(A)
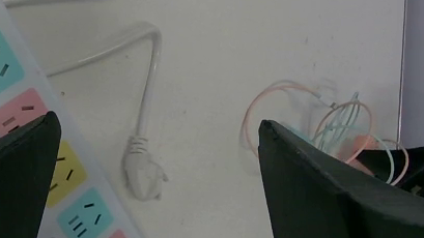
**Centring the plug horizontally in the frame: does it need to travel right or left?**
right

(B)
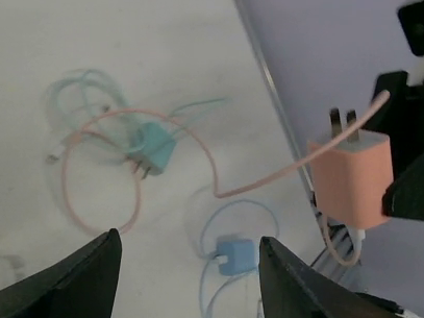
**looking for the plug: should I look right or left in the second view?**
right

